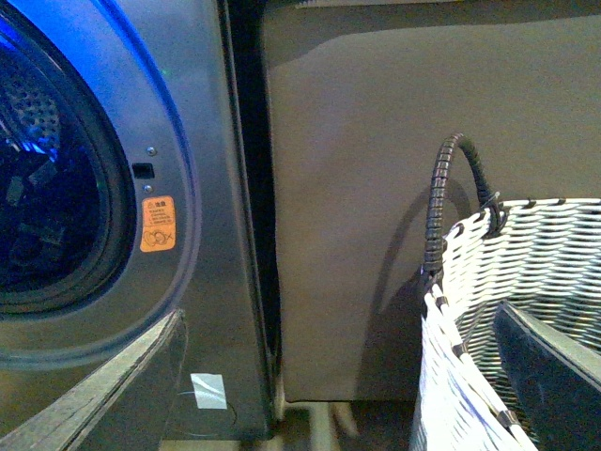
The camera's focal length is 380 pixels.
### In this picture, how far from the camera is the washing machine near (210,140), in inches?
13in

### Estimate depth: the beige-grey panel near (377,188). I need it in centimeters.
36cm

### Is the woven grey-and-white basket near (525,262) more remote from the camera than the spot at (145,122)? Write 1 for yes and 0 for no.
1

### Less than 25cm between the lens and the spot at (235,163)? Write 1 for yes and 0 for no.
0

